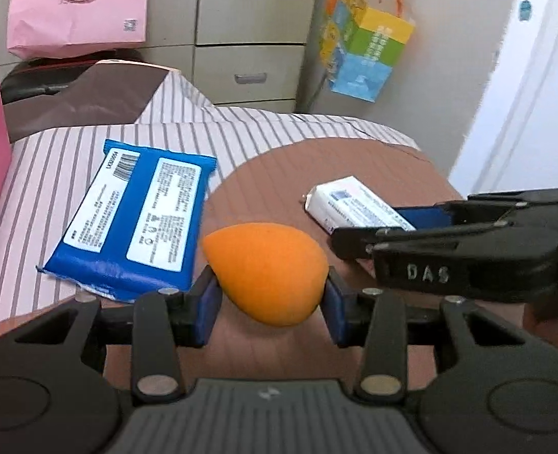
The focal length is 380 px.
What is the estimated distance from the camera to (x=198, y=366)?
172 millimetres

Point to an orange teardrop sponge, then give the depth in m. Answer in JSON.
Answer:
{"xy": [265, 274], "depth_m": 0.137}

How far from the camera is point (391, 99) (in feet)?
2.470

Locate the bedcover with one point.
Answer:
(365, 172)

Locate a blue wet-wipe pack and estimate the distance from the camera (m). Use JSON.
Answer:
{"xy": [138, 221], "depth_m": 0.212}

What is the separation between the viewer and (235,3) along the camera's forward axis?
879 millimetres

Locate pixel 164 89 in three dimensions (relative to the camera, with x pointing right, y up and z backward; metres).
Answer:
(-0.141, 0.167, -0.432)

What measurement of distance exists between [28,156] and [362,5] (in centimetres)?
61.3

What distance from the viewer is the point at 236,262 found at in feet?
0.464

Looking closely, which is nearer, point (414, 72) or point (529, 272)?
point (529, 272)

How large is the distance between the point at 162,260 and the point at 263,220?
81mm

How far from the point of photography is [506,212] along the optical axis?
17.8 centimetres

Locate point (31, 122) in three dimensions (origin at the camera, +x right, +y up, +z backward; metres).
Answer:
(-0.262, 0.104, -0.331)

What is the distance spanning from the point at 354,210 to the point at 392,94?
0.603m

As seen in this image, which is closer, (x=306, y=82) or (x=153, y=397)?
(x=153, y=397)

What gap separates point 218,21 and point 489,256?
98.0 cm

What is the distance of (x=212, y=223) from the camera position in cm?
24.5

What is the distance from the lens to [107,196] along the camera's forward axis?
21.6 cm

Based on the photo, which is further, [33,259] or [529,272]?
[33,259]

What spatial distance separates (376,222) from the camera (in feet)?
0.765
